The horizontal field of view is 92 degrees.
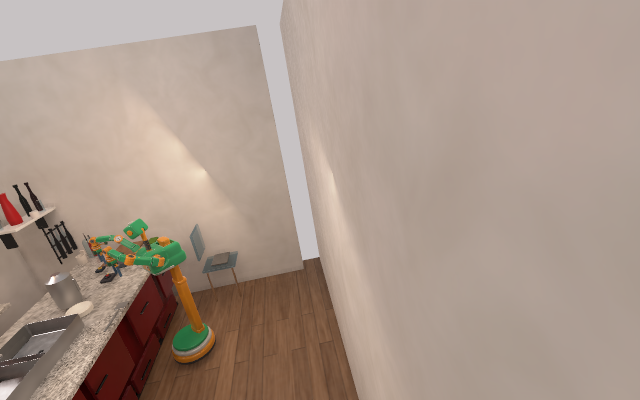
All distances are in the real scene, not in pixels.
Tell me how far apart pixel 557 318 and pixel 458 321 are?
0.21 metres

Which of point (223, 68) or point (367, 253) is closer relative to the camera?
point (367, 253)

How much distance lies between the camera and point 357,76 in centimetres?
75.3

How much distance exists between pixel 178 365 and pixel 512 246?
3.56m

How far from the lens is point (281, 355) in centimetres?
298.8

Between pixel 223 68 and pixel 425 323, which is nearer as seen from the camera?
pixel 425 323

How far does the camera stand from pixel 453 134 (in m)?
0.38

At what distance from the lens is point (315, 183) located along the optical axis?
264.2 centimetres

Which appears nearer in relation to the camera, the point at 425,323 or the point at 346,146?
the point at 425,323

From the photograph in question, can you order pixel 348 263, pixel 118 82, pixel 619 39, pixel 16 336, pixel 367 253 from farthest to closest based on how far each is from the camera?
1. pixel 118 82
2. pixel 16 336
3. pixel 348 263
4. pixel 367 253
5. pixel 619 39

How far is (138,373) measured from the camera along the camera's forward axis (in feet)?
9.01

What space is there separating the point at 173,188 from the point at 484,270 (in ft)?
12.38

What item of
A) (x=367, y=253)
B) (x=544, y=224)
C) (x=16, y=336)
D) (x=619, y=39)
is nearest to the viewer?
(x=619, y=39)

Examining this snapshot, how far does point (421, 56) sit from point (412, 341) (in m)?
0.61

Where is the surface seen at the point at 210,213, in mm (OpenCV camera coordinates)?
(-1347, 166, 3791)

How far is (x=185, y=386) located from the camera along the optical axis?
9.273 ft

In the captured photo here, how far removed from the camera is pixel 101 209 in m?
3.58

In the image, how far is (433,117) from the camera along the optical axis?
42.4 centimetres

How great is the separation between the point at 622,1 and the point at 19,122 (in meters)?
4.45

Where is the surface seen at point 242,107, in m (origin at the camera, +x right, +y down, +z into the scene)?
(-0.858, -1.024, 3.411)

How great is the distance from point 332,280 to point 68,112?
3.19m

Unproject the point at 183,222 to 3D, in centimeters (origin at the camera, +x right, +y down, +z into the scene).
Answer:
(-167.5, 27.6, 378.1)

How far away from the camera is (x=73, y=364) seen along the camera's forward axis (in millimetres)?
2069
